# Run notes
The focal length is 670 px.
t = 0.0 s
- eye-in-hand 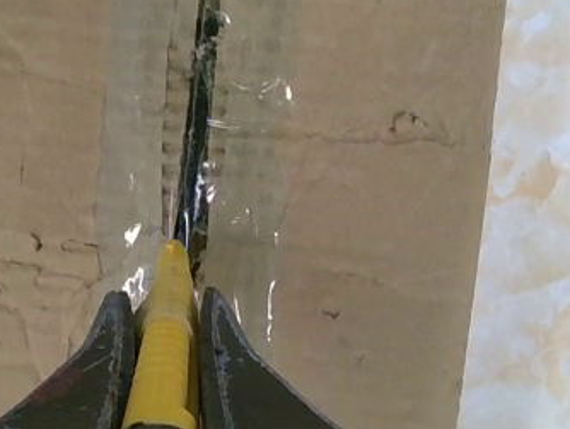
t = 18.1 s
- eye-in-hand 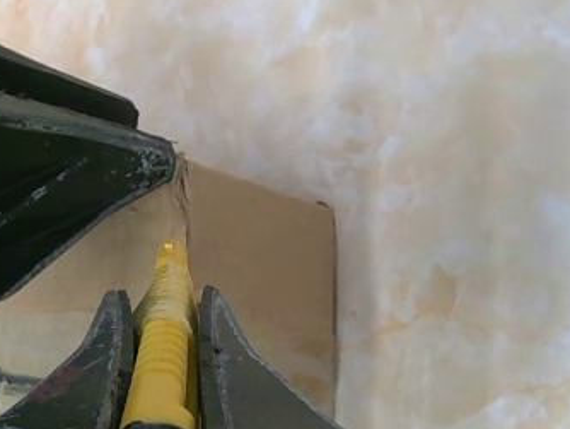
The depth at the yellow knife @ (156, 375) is 9.5 cm.
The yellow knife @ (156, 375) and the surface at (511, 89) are 21.9 cm apart.
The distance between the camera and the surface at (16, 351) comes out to 25.0 cm.
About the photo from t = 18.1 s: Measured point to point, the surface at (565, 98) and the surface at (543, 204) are 4.0 cm apart.
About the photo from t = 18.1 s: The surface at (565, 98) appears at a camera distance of 26.3 cm.
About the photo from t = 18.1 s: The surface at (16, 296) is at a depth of 25.4 cm.
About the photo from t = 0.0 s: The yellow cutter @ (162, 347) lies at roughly 10.6 cm from the camera.
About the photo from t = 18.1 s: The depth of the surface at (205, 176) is 23.3 cm.
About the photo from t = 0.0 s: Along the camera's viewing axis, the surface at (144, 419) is 8.1 cm out.
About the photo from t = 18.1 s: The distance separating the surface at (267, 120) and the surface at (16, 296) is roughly 14.8 cm.
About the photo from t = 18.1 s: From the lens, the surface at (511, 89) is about 27.3 cm away.
